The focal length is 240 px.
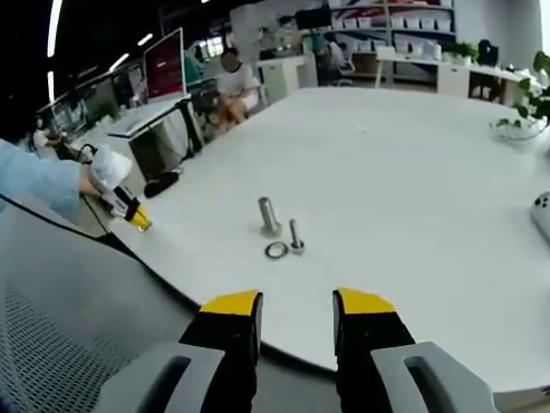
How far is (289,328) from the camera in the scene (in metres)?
0.26

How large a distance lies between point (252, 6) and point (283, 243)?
6.08 m

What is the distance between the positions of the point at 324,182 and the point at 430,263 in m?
0.27

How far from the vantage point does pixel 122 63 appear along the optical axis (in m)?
4.12

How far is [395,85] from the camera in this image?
3882mm

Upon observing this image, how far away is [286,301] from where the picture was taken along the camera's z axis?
0.28m

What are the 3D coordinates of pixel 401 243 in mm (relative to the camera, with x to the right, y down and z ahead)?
(183, 58, 309)

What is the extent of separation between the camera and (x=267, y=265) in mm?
340

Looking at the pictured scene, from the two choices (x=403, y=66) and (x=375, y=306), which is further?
(x=403, y=66)

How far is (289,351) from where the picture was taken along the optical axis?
23.2cm

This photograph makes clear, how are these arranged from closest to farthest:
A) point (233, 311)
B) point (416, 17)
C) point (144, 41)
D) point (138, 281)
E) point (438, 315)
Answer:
point (233, 311), point (438, 315), point (138, 281), point (416, 17), point (144, 41)

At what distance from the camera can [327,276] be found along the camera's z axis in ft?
0.99

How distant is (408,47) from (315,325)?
18.187 feet

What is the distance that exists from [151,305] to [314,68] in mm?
4342

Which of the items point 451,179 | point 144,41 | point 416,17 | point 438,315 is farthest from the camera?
point 144,41

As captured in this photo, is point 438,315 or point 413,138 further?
point 413,138

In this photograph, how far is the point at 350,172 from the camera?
0.48 metres

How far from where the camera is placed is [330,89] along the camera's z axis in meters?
1.12

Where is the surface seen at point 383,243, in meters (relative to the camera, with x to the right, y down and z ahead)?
(0.156, 0.057, 0.317)

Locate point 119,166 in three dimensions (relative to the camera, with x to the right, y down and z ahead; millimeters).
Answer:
(-278, -64, 352)

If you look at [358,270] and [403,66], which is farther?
[403,66]

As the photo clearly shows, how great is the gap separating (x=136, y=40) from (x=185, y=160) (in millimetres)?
5692

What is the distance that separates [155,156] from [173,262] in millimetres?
2289
